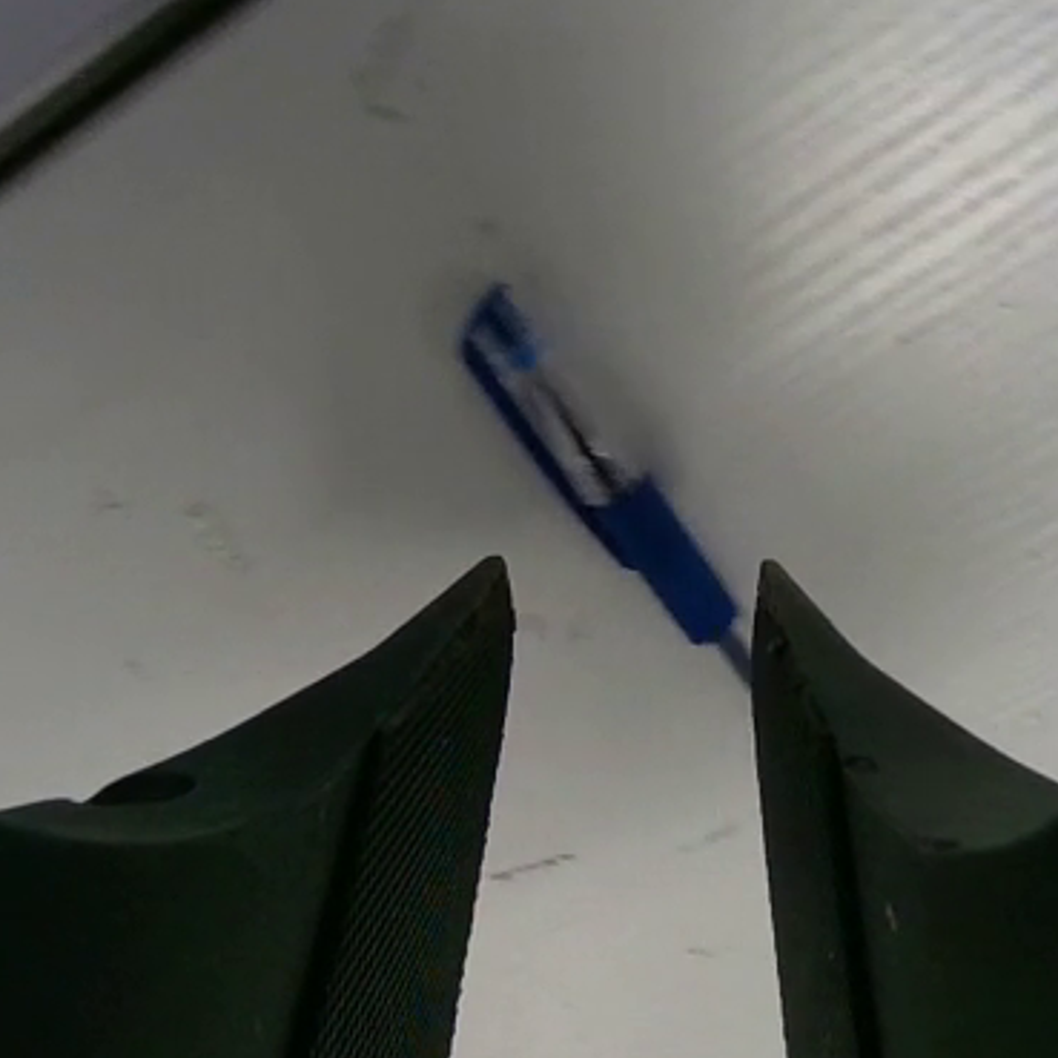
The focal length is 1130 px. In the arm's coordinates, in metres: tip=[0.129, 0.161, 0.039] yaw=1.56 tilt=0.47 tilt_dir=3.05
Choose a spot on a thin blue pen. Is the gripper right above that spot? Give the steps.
Thin blue pen: at (592, 457)
Where the gripper would land: (627, 484)
Error right in the image ~ -0.005 m
Error up in the image ~ 0.005 m
Image right, in the arm's axes = (cos(yaw), sin(yaw)) = (cos(1.56), sin(1.56)) = (0.011, 1.000)
Image up, in the arm's axes = (-sin(yaw), cos(yaw)) = (-1.000, 0.011)
Move = error right * image right + error up * image up = -0.005 * (0.011, 1.000) + 0.005 * (-1.000, 0.011) = (-0.005, -0.005) m
Goal = tip + move = (0.129, 0.161) + (-0.005, -0.005) = (0.124, 0.156) m
Length of the move = sqrt((-0.005)**2 + (-0.005)**2) = 0.007 m
Lined up (within 0.02 m)? 0.007 < 0.02, so yes
